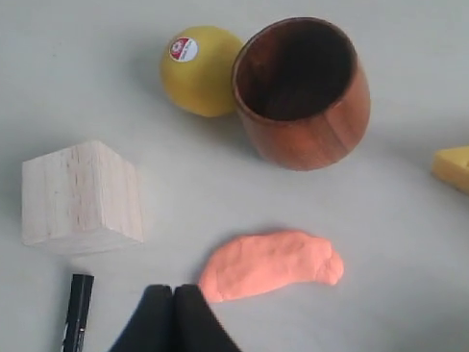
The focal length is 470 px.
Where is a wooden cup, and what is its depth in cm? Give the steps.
Location: (299, 81)
Edges: (274, 24), (329, 164)
Apparent size = sqrt((329 - 274)^2 + (164 - 24)^2) = 150 px
Real size ≈ 8.6 cm
Depth = focal length * real size / apparent size = 470 * 8.6 / 150 = 26.9 cm
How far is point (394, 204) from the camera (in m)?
0.285
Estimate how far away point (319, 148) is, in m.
0.262
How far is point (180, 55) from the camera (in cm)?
31.2
